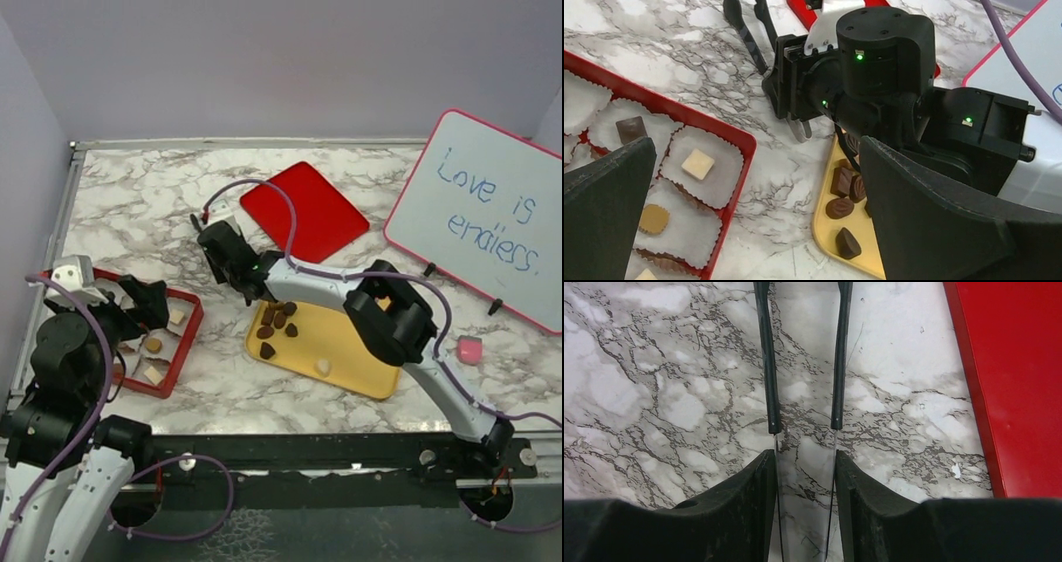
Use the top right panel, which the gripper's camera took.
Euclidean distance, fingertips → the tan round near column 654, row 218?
234 mm

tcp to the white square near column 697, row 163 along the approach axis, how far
107 mm

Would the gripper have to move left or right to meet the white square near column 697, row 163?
left

